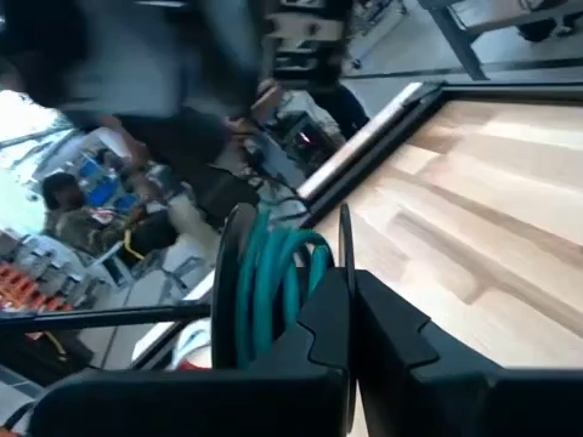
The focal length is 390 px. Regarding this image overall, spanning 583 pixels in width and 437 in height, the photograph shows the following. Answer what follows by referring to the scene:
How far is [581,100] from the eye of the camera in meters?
0.375

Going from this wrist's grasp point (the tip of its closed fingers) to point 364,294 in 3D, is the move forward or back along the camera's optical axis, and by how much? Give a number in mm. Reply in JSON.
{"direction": "back", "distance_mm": 25}

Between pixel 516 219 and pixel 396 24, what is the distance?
5123 mm

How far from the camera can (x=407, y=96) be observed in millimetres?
699

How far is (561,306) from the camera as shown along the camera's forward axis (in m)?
0.253

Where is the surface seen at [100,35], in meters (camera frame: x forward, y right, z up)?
(0.123, -0.059, 0.057)

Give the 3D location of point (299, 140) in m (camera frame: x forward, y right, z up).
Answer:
(3.056, 0.066, 0.616)

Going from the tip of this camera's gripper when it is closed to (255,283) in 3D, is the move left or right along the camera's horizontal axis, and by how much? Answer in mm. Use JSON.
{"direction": "left", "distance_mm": 27}

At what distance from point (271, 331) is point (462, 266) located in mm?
284

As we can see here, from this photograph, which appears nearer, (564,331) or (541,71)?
(564,331)

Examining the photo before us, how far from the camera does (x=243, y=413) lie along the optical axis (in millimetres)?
34

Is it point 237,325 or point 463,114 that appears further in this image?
point 463,114

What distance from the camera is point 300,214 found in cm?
63.6

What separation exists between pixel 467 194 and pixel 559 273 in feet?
0.502

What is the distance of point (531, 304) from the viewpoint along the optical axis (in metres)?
0.271

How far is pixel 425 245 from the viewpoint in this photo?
15.68 inches

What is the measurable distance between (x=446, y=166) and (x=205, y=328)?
33.9 cm

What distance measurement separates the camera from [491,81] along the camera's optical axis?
518 millimetres

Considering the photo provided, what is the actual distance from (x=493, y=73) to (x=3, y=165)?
4.711 metres

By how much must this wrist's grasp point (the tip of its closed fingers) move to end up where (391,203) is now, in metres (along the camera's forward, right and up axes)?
(0.398, 0.115, 0.038)

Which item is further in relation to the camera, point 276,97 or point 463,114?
point 276,97

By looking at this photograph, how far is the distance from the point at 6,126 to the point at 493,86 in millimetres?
4951

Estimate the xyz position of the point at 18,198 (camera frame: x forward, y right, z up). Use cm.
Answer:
(433.0, -293.2, 21.6)

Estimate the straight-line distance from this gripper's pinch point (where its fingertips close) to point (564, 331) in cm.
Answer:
21.5

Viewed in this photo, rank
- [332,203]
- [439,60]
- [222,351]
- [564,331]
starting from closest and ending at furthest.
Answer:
[222,351] < [564,331] < [332,203] < [439,60]

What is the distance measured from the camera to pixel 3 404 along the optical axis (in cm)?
303.9

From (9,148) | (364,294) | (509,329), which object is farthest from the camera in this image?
(9,148)
